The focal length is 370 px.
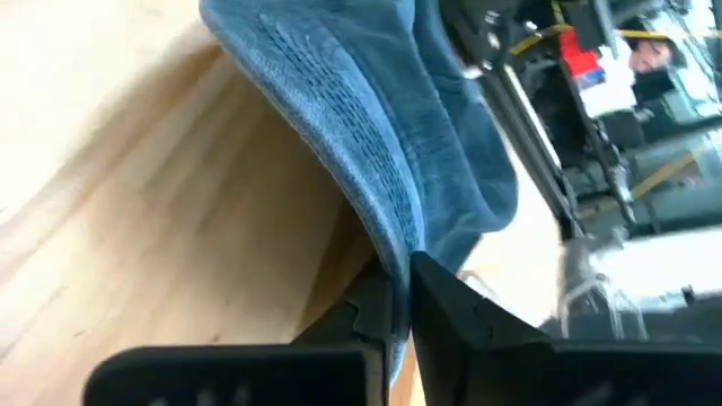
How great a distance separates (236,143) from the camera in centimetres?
13.7

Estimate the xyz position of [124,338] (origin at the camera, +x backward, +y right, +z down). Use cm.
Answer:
(-9.7, -6.5, 3.6)

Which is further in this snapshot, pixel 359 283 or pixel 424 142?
pixel 424 142

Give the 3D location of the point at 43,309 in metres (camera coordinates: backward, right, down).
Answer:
(-0.086, -0.077, 0.025)

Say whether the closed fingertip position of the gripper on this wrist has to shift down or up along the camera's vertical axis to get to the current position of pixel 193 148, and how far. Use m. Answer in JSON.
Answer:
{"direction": "up", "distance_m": 0.038}

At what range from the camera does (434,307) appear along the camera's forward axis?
7.3cm

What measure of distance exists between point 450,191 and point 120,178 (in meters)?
0.107

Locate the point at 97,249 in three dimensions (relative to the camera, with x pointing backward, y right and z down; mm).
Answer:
(-97, -73, 12)

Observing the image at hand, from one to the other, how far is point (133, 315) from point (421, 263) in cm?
8.0

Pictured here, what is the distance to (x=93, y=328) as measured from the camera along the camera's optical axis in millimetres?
92

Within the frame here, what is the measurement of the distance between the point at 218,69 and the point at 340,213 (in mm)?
78

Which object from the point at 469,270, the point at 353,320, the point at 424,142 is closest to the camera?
the point at 353,320

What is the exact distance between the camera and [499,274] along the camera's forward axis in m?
0.291

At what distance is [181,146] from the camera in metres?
0.121

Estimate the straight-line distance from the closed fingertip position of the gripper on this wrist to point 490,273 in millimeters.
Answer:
192

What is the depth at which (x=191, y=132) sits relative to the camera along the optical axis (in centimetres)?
12.5

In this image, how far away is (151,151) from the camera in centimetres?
11.3

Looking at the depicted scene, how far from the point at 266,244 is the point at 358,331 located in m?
0.083

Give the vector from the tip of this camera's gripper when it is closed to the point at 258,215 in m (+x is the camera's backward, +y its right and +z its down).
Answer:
(-0.028, -0.051, -0.014)

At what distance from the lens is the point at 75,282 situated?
9.2cm

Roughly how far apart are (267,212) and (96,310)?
0.062 m

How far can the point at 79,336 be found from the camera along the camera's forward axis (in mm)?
90

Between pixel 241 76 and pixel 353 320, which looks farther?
pixel 241 76

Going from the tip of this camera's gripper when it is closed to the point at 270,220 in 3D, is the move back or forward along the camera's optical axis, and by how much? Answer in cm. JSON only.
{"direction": "forward", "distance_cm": 3.1}

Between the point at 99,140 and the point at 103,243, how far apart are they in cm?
3.0

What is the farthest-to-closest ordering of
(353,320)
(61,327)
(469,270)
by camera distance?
(469,270), (61,327), (353,320)
